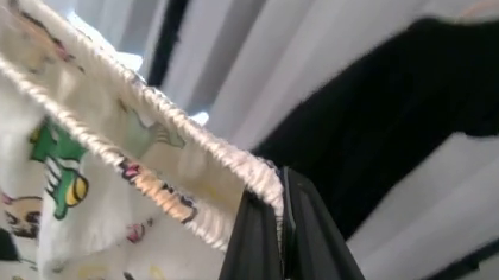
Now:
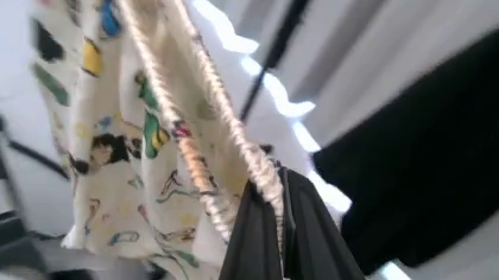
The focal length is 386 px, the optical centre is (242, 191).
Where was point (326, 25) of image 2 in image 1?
[206, 38]
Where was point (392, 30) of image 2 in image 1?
[270, 39]
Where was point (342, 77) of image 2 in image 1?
[231, 88]
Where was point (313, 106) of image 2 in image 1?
[207, 119]
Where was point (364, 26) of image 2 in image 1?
[243, 37]
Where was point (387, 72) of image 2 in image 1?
[272, 81]
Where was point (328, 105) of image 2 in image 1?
[222, 116]
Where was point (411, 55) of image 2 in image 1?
[291, 62]
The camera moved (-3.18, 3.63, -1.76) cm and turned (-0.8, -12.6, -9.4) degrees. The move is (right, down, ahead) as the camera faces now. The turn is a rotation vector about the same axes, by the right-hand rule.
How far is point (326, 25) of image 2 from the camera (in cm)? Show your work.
Match in image 1: (206, 38)
Lens distortion: small
Corrected for the turn = (206, 38) rotated by (0.8, 12.6, 9.4) degrees = (317, 33)
Shift in x = 317 − 326 = -9 px, too small to triangulate
Estimated depth ≈ 126.2 cm
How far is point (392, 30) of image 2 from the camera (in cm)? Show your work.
Match in image 1: (270, 39)
Lens distortion: small
Corrected for the turn = (270, 39) rotated by (0.8, 12.6, 9.4) degrees = (385, 39)
Shift in y = 39 − 30 = 9 px, too small to triangulate
Estimated depth ≈ 105.7 cm
